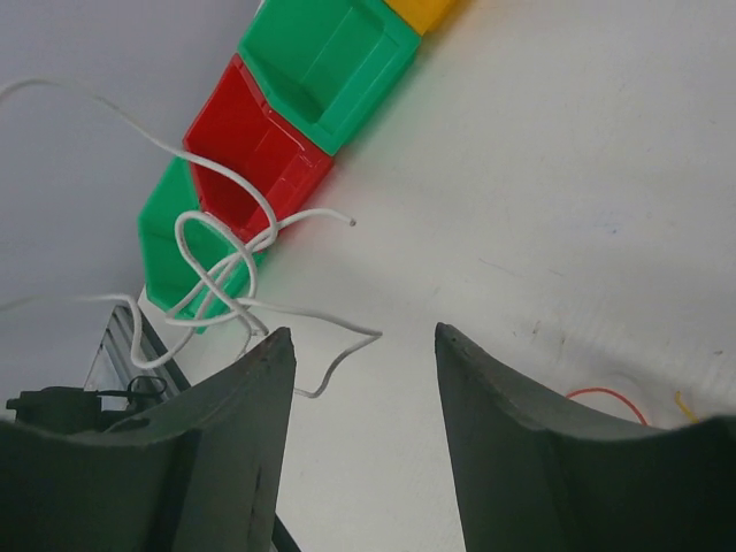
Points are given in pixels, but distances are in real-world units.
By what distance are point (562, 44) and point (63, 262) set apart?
28.40 inches

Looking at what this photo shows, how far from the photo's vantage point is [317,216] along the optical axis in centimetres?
43.2

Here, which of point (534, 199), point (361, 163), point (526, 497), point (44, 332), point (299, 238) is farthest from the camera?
point (44, 332)

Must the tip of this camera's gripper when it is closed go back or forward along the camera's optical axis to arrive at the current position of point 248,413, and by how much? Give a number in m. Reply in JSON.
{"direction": "back", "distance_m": 0.055}

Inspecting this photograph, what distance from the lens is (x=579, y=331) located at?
0.24 m

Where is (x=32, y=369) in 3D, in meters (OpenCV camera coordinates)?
(-0.537, 0.139, 0.708)

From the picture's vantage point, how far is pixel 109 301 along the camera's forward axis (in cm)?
74.3

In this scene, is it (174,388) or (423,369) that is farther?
(174,388)

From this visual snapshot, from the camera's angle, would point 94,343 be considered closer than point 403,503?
No

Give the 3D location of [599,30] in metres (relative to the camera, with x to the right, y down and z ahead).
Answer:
(0.145, -0.159, 0.280)

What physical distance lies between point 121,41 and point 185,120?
13.0 cm

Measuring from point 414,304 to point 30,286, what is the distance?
25.08 inches

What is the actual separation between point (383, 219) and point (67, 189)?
1.761 ft

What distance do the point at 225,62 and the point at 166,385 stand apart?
0.51m

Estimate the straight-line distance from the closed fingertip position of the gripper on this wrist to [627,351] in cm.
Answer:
15.4

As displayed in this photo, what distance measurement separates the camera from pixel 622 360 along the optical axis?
8.91 inches

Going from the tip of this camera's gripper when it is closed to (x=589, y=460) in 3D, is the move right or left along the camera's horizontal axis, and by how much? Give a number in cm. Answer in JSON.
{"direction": "right", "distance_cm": 2.5}

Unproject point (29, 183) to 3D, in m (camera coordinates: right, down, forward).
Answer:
(-0.473, -0.138, 0.617)

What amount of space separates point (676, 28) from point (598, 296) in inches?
6.19

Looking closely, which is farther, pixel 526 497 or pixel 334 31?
pixel 334 31

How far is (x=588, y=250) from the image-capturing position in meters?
0.25

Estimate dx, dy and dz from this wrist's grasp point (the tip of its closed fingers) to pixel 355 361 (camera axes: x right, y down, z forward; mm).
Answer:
(-9, 45, 202)

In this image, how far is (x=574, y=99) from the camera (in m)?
0.28

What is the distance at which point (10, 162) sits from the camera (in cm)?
59.8

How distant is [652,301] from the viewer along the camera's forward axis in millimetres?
224

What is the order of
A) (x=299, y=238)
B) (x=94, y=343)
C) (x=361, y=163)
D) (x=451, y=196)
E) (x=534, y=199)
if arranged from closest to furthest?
1. (x=534, y=199)
2. (x=451, y=196)
3. (x=361, y=163)
4. (x=299, y=238)
5. (x=94, y=343)

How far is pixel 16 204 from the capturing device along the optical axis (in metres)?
0.62
